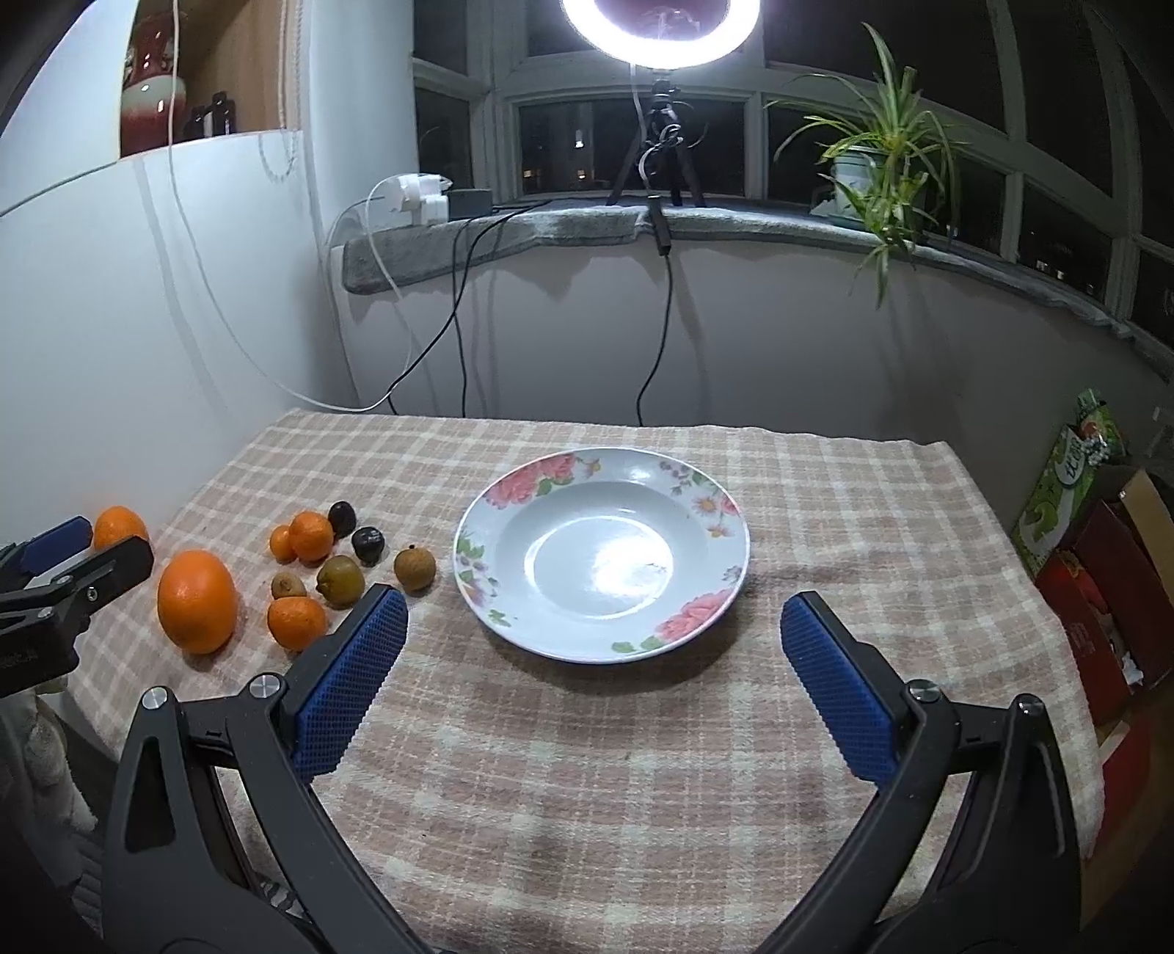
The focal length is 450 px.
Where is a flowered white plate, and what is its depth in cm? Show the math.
Pixel: (601, 555)
Opposite edges: (453, 555), (748, 555)
Apparent span = 748 - 453 = 295 px
Real span ~ 17.3 cm
Distance = focal length * real span / apparent span = 450 * 17.3 / 295 = 26.4 cm
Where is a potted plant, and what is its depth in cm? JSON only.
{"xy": [890, 150], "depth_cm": 34.4}
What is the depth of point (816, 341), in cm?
49.3
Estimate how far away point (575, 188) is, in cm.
113.6
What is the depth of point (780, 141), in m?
0.899
